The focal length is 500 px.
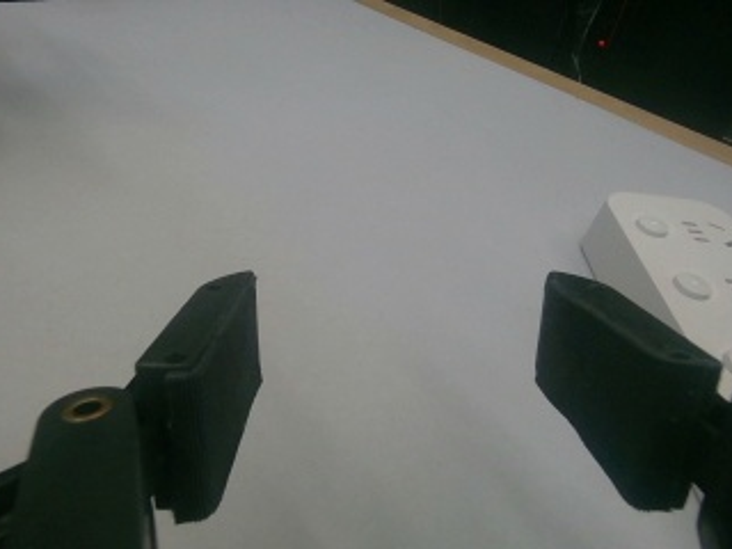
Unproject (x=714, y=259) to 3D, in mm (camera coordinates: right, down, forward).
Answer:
(156, -7, 228)

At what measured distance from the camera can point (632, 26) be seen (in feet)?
5.20

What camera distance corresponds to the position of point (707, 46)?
1402 mm

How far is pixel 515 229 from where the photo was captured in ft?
0.92

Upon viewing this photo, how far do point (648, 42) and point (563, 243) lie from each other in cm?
163.1

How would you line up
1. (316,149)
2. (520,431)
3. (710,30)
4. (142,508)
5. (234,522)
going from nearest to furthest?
(142,508) → (234,522) → (520,431) → (316,149) → (710,30)

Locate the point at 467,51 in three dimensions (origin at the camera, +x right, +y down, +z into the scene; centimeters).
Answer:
(10.4, -22.9, 51.4)

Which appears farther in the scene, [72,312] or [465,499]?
[72,312]

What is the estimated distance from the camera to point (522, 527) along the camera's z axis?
15.9 cm

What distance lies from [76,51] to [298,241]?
0.951 feet

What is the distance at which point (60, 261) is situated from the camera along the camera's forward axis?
214mm

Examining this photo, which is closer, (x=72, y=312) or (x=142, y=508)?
(x=142, y=508)

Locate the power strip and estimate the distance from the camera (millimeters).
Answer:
[714, 280], 216 millimeters

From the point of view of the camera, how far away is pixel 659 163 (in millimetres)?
362

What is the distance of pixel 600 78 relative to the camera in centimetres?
172.4

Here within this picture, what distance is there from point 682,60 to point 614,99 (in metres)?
1.29

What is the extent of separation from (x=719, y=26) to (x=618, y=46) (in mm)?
307

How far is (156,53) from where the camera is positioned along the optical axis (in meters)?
0.40
